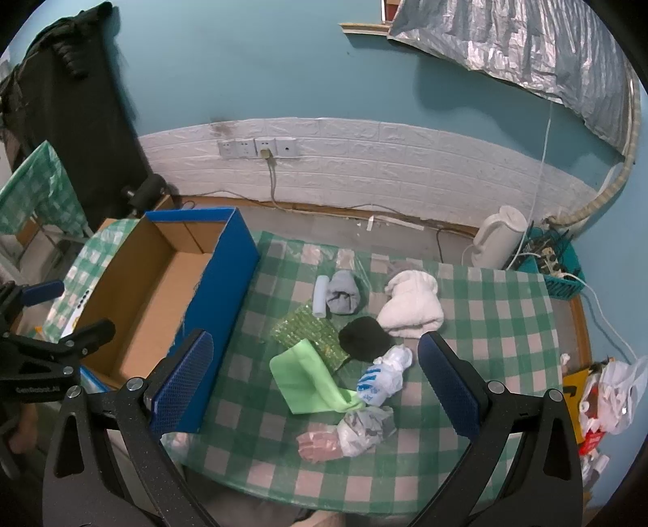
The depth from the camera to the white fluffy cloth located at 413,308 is 29.9 cm.
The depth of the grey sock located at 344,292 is 34.5 cm.
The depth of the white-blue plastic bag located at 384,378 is 26.8 cm.
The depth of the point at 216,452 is 23.6 cm.
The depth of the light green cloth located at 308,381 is 31.0 cm.
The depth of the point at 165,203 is 105.3 cm.
